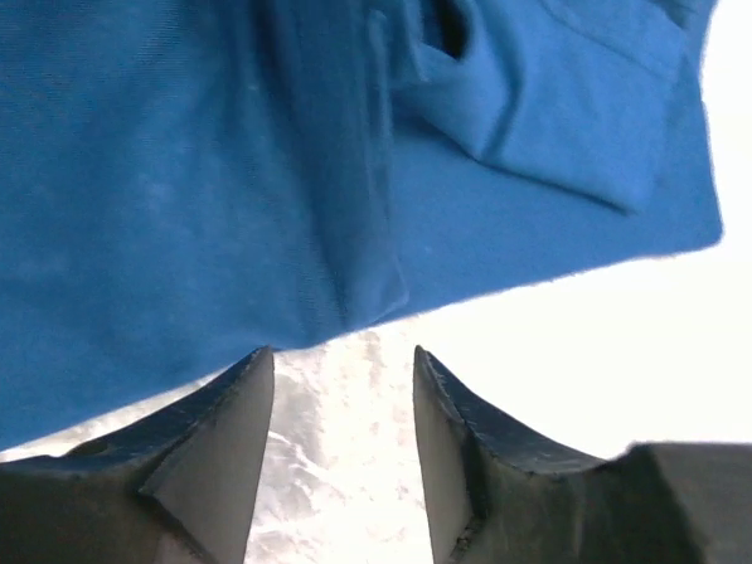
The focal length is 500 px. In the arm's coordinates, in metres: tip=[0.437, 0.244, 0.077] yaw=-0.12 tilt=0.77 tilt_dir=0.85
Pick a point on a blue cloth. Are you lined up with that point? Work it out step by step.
Blue cloth: pixel (190, 183)
Spot straight below the gripper: (285, 318)
Offset right in the image ≈ -0.030 m
Offset up in the image ≈ 0.052 m
Image right, in the arm's axes = (cos(yaw), sin(yaw)) = (cos(-0.12), sin(-0.12)) = (0.993, -0.120)
Image up, in the arm's axes = (-sin(yaw), cos(yaw)) = (0.120, 0.993)
Move = offset right × image right + offset up × image up = -0.030 × (0.993, -0.120) + 0.052 × (0.120, 0.993) = (-0.024, 0.055) m
New position = tip + move = (0.437, 0.244) + (-0.024, 0.055) = (0.413, 0.299) m
Distance to move = √((-0.024)² + 0.055²) = 0.060 m
Lined up (within 0.02 m)? 0.060 ≥ 0.02, so no
